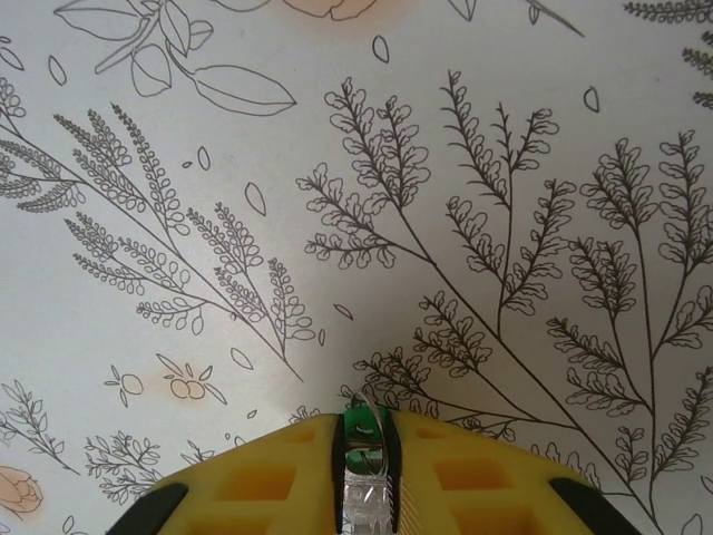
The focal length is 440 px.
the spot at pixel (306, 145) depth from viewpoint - 8.4 cm
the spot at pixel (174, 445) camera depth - 11.0 cm
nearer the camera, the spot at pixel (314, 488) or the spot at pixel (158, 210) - The spot at pixel (314, 488)
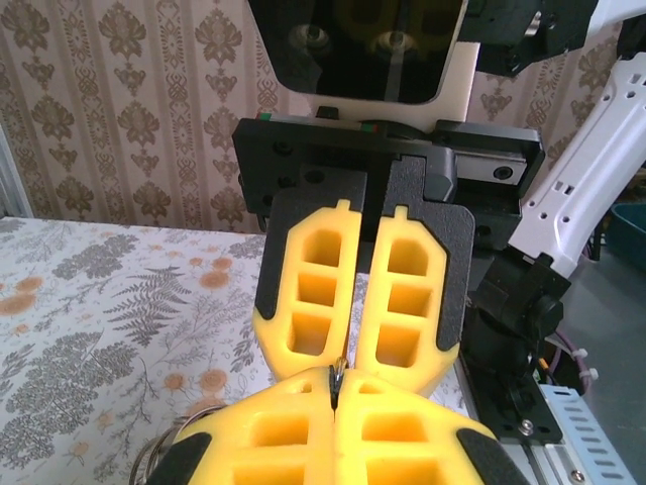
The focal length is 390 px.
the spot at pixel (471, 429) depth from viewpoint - 6.3 cm
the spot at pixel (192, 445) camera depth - 6.0 cm
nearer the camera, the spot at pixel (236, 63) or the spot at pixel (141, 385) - The spot at pixel (141, 385)
